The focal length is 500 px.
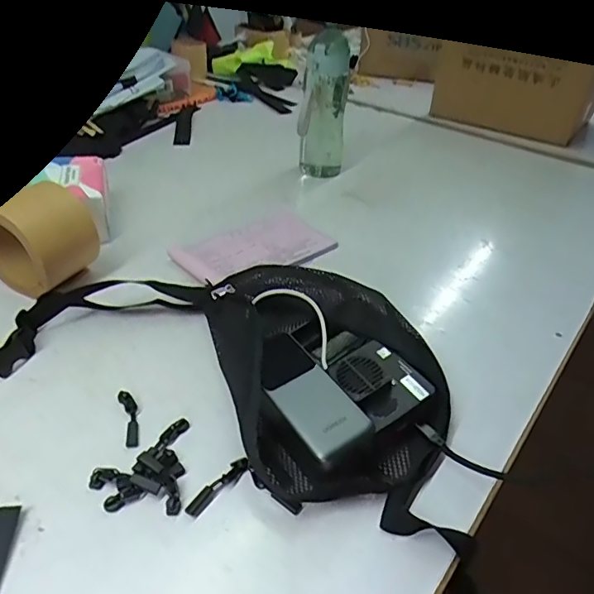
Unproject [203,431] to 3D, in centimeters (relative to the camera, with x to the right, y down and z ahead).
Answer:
(-7.9, 11.4, 42.6)

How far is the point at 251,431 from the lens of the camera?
0.378 metres

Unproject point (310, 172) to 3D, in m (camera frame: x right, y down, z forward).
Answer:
(0.023, -0.205, 0.831)

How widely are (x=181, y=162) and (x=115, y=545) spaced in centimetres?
69.7

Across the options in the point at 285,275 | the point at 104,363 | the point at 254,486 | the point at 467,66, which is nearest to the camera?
the point at 254,486

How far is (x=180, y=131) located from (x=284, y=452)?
27.30 inches

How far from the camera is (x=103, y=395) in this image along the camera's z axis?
44.9 cm

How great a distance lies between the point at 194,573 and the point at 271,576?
2.03 inches

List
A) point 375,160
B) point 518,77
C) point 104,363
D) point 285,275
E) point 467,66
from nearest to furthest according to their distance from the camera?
point 104,363 < point 285,275 < point 518,77 < point 467,66 < point 375,160

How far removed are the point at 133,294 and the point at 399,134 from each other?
2.369ft

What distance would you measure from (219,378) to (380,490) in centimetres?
17.4

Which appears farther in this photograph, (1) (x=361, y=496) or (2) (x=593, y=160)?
(2) (x=593, y=160)

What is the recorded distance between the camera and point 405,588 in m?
0.339

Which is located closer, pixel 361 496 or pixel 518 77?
pixel 361 496

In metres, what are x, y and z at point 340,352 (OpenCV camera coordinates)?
(0.043, 0.055, 0.500)

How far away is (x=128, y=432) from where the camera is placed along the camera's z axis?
419 mm

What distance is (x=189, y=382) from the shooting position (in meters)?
0.464

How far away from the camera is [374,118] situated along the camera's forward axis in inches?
40.95

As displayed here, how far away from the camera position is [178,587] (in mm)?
326

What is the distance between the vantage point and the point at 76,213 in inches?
20.66

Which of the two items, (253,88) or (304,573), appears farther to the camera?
(253,88)

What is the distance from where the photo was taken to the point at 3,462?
15.31 inches

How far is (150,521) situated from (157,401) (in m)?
0.111
